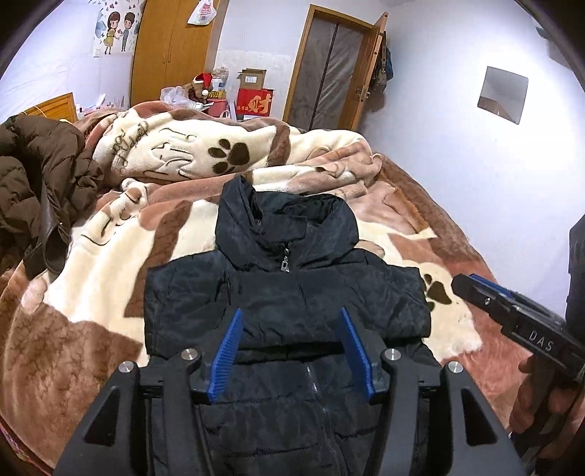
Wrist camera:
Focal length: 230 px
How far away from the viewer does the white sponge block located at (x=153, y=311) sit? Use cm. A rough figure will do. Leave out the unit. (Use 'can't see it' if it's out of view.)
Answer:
can't see it
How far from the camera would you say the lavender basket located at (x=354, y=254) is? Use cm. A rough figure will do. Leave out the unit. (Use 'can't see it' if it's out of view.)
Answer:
can't see it
